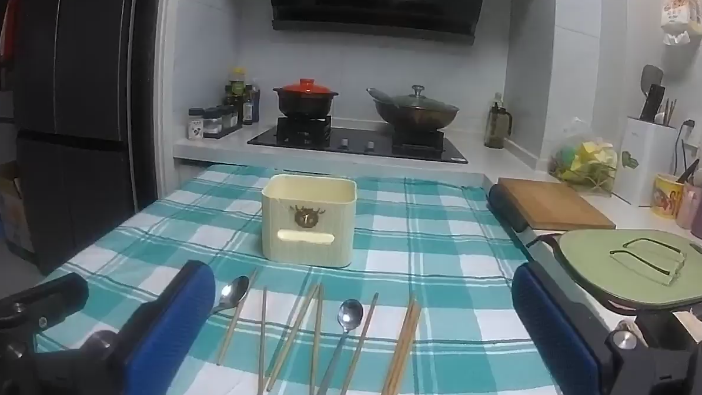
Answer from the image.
Q1. In the OpenGL convention, where the camera looks down the negative z axis, which object has the more negative z value, the white knife block near (650,142) or the wok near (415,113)?
A1. the wok

Q2. If the white knife block near (650,142) tows the wok behind it, which way is the pair heading in the image, left or right?
A2. right

Q3. Suppose two grippers wait at opposite side edges of the image. Which one, right or left, has the longer reach to the green board near (640,269)?
A3. left

Q4. Scanning sideways across the image, starting from which edge, right or left, would the wooden cutting board near (552,206) turn up sooner?
A4. right

